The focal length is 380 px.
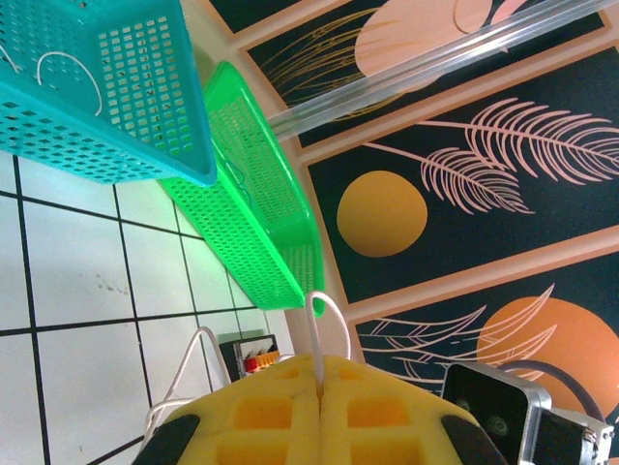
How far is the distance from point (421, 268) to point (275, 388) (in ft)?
2.298

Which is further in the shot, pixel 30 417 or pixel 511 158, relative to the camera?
pixel 511 158

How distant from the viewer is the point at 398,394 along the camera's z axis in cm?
7.1

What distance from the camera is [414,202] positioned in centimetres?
75.7

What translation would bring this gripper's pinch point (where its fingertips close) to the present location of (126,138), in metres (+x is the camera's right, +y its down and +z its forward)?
(-0.123, -0.099, 0.160)

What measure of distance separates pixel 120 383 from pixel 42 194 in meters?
0.166

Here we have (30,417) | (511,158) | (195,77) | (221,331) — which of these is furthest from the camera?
(511,158)

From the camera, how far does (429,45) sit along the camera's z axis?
73.1cm

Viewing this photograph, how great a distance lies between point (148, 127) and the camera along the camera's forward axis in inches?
15.20

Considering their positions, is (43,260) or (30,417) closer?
(30,417)

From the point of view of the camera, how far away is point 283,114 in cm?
82.5

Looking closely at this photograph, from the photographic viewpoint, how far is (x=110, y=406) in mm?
301

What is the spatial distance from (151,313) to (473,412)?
0.308 m

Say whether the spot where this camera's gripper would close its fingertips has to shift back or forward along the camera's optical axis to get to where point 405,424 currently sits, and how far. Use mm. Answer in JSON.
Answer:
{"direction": "back", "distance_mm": 30}

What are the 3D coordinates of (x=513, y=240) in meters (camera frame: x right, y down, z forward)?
(0.375, 0.011, 0.693)

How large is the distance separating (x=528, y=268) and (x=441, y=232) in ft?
0.533

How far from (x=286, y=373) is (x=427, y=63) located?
808mm

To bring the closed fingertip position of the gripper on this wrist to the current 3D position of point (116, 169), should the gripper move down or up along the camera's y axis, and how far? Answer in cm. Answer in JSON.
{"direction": "up", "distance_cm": 9.0}

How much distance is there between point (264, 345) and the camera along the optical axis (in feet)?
1.828

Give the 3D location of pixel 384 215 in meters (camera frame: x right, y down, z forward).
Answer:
(0.155, -0.038, 0.771)

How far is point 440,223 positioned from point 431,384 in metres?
0.300

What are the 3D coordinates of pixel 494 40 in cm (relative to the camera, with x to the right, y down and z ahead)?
(35.8, -37.2, 72.6)

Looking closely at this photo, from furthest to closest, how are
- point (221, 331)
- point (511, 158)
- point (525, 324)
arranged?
point (511, 158) → point (525, 324) → point (221, 331)

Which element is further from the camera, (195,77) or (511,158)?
(511,158)

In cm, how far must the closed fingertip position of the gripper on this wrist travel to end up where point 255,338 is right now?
46.4

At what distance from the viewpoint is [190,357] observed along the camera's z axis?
41.5 centimetres

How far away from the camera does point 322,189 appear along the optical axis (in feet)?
2.682
